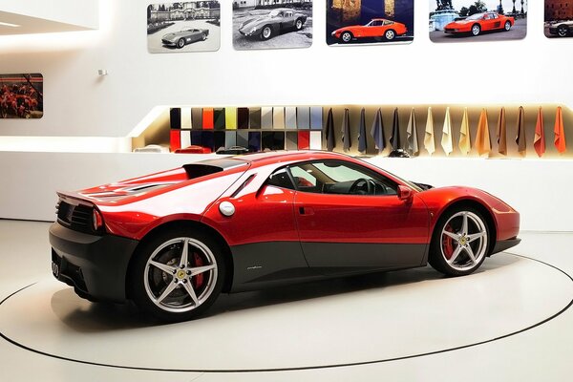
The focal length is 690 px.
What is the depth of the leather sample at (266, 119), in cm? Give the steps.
Endpoints: (266, 106), (266, 129)
True span: about 33.5 cm
Span in the image = 129 - 106 = 23 px
Distance from the camera = focal length * true span / span in the image = 690 * 33.5 / 23 = 1005.0 cm
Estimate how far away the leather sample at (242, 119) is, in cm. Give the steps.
Endpoints: (243, 107), (243, 129)
True span: about 32.3 cm
Span in the image = 129 - 107 = 22 px
Distance from the camera = focal length * true span / span in the image = 690 * 32.3 / 22 = 1013.0 cm
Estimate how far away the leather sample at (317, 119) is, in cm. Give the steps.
Endpoints: (316, 106), (316, 130)
True span: about 34.5 cm
Span in the image = 130 - 106 = 24 px
Distance from the camera = focal length * true span / span in the image = 690 * 34.5 / 24 = 991.9 cm
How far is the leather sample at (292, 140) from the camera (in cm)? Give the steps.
Endpoints: (291, 131), (291, 149)
True span: about 27.3 cm
Span in the image = 149 - 131 = 18 px
Distance from the camera = focal length * true span / span in the image = 690 * 27.3 / 18 = 1046.5 cm
